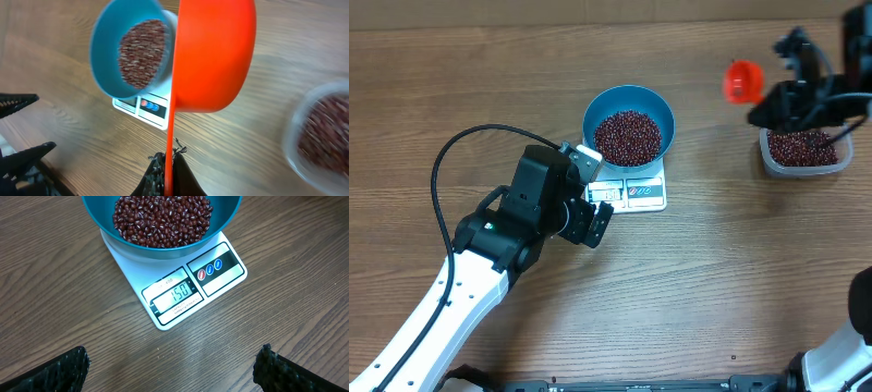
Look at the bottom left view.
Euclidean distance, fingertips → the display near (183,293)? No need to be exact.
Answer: about 15 cm
